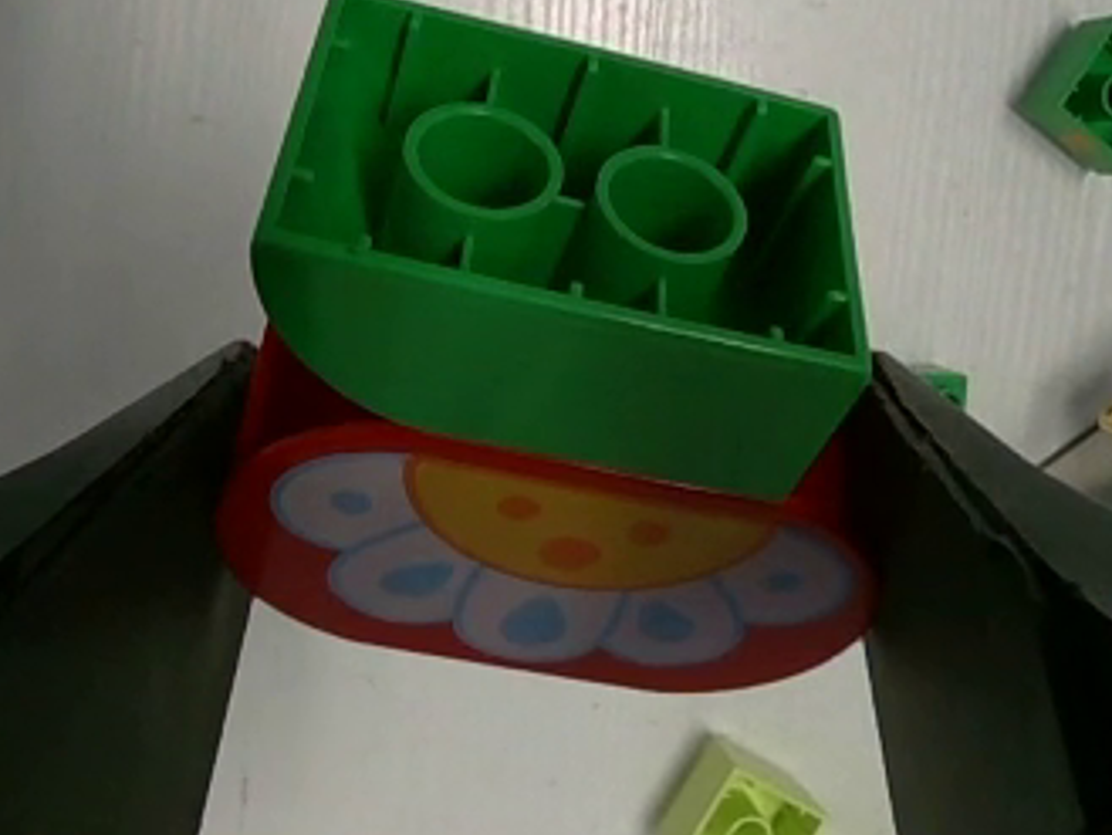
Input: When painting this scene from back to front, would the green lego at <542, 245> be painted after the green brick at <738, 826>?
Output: Yes.
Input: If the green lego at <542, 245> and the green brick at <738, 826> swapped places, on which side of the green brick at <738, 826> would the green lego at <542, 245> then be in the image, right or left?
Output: Right.
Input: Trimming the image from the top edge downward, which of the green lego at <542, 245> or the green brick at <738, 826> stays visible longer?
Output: The green brick.
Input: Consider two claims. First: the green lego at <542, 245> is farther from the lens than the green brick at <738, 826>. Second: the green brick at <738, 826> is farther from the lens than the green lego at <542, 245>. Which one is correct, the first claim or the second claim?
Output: The second claim.
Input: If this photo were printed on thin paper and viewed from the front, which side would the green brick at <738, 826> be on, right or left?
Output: Right.
